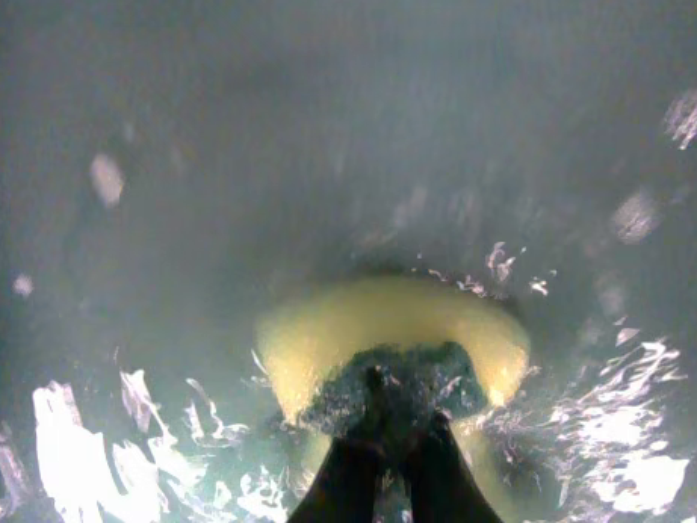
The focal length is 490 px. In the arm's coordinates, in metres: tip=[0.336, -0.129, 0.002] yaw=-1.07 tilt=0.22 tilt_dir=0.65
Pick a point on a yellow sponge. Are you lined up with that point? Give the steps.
Yellow sponge: at (390, 334)
Where the gripper would land: (395, 413)
Offset right in the picture ≈ -0.001 m
Offset up in the picture ≈ 0.020 m
Picture right, in the arm's axes = (cos(yaw), sin(yaw)) = (cos(-1.07), sin(-1.07)) = (0.480, -0.877)
Picture up, in the arm's axes = (-sin(yaw), cos(yaw)) = (0.877, 0.480)
Move = offset right × picture right + offset up × picture up = -0.001 × (0.480, -0.877) + 0.020 × (0.877, 0.480) = (0.017, 0.010) m
Goal = tip + move = (0.336, -0.129) + (0.017, 0.010) = (0.353, -0.119) m
Length of the move = √(0.017² + 0.010²) = 0.01972 m
Lined up (within 0.02 m)? 0.01972 < 0.02, so yes
